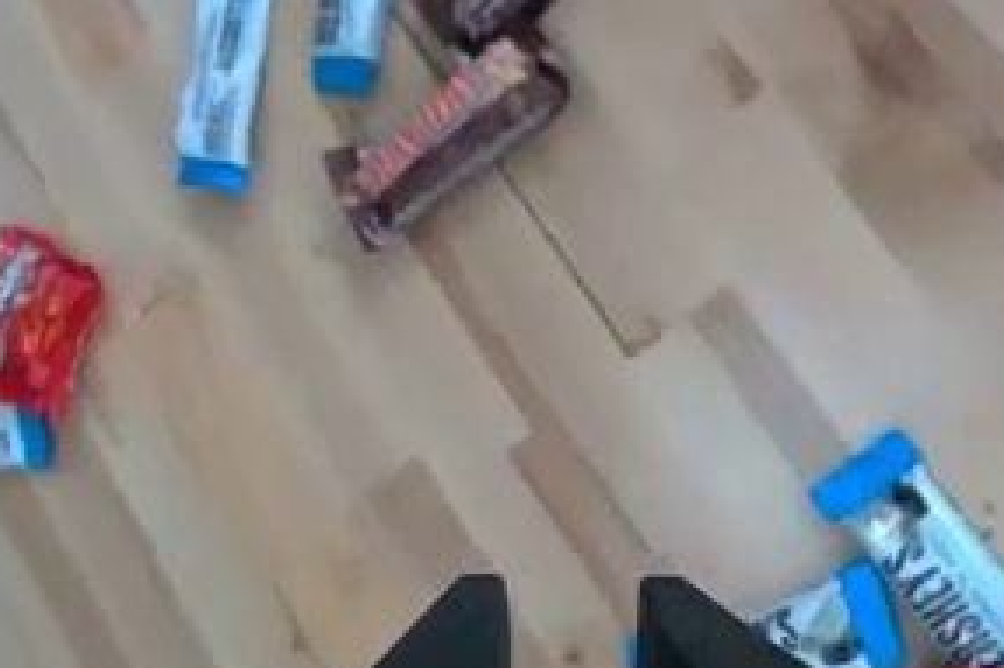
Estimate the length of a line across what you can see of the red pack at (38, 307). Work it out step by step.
Real size ≈ 7.0 cm
Edge pixels: (9, 398), (58, 245)
Apparent size = √((58 - 9)² + (398 - 245)²) = 161 px
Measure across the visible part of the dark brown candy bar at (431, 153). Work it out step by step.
Real size ≈ 9.3 cm
Edge pixels: (346, 210), (562, 66)
Apparent size = √((562 - 346)² + (210 - 66)²) = 260 px
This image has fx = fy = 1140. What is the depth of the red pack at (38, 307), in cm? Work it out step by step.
Distance = focal length × real size / apparent size = 1140 × 7.0 / 161 = 49.6 cm
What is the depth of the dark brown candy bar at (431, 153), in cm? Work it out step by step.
Distance = focal length × real size / apparent size = 1140 × 9.3 / 260 = 40.8 cm
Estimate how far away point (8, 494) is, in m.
0.530
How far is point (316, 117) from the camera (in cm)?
43.9
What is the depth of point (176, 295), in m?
0.476
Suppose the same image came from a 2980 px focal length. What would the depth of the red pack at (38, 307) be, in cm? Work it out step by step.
Distance = focal length × real size / apparent size = 2980 × 7.0 / 161 = 129.6 cm
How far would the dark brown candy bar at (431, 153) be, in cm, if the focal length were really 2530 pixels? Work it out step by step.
Distance = focal length × real size / apparent size = 2530 × 9.3 / 260 = 90.5 cm
